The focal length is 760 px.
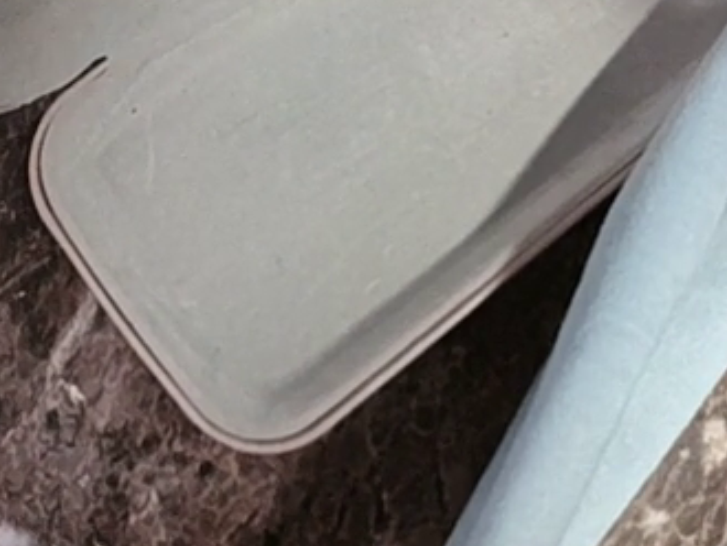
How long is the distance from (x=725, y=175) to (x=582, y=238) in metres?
0.031

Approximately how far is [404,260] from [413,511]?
4.5 centimetres

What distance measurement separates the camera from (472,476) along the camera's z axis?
13.2 cm

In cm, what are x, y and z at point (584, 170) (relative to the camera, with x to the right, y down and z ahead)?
(4.1, -1.9, 13.4)

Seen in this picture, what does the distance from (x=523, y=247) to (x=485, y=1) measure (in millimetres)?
49

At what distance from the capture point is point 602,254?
0.113 meters

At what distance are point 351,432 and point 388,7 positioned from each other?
0.077 meters

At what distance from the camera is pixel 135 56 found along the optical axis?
0.122 meters

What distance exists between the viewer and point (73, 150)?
11.9cm

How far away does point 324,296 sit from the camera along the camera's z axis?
12.9cm

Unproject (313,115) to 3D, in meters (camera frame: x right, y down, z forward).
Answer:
(-0.009, -0.028, 0.131)

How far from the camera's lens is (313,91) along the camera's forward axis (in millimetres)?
131

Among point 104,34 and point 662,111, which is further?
point 662,111

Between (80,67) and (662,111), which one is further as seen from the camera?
(662,111)

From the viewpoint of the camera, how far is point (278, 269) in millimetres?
129

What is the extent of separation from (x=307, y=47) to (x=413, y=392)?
0.064 m

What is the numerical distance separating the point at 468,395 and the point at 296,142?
2.13 inches

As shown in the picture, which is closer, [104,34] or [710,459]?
[104,34]

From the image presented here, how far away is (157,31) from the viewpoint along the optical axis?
0.122 meters

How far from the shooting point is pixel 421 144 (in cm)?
13.3

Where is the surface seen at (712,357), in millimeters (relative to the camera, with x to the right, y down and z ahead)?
(67, 17, 134)
